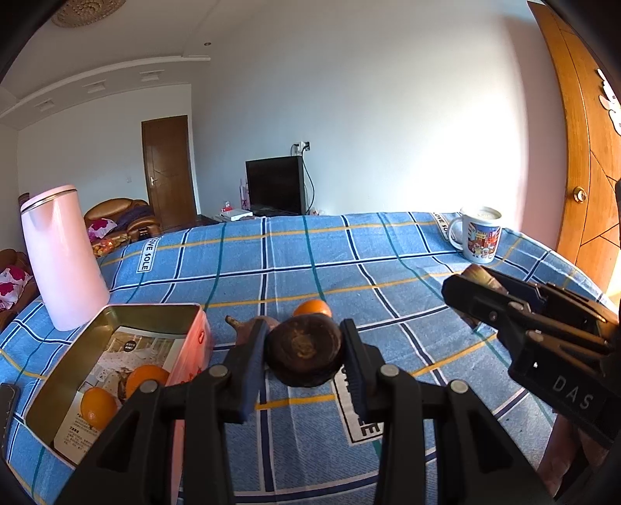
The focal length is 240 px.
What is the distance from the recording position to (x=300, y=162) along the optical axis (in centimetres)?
153.0

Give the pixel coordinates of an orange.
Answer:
(313, 308)

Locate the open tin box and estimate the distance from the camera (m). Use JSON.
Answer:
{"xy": [117, 311], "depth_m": 0.224}

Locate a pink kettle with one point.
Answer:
(64, 256)

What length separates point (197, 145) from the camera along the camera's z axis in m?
3.446

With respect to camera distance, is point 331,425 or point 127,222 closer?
point 331,425

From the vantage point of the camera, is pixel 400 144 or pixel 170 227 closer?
pixel 400 144

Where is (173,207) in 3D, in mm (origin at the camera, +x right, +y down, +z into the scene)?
(-2406, -1079, 3816)

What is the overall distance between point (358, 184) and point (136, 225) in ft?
9.199

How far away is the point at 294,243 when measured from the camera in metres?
0.413

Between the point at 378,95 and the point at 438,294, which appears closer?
the point at 438,294

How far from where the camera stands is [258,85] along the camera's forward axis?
5.950ft

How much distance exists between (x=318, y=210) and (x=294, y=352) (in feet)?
5.617

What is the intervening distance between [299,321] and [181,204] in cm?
459.1

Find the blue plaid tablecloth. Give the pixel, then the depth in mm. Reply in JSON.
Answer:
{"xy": [388, 249], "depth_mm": 417}

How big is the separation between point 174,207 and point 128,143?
1542mm

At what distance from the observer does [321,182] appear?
167.0 cm

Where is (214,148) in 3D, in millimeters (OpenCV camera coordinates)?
(-1288, -1684, 2957)

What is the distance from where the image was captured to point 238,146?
242.8 cm

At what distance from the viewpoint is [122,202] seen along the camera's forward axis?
2.801 meters

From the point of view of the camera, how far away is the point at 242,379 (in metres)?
0.074

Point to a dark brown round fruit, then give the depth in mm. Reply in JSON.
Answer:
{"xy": [304, 349], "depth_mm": 99}
